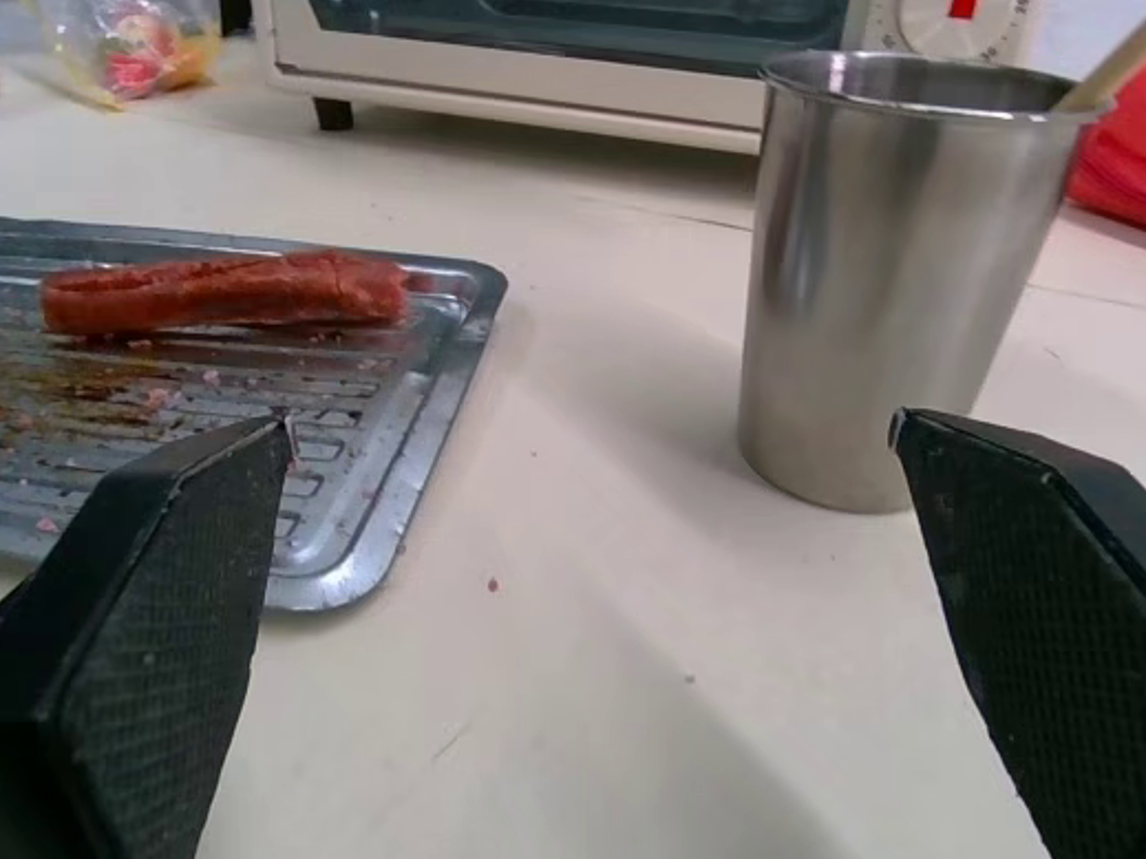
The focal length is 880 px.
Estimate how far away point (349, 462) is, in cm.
19.7
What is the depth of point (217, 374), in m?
0.230
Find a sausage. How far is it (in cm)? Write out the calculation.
Pixel: (323, 283)
Opposite edges: (42, 298), (404, 285)
Span in pixels = sqrt((404 - 42)^2 + (298 - 285)^2) = 362 px
Real span: about 9.7 cm
Distance from the camera = focal length * real span / span in pixels = 880 * 9.7 / 362 = 23.6 cm
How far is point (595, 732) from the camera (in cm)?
14.3
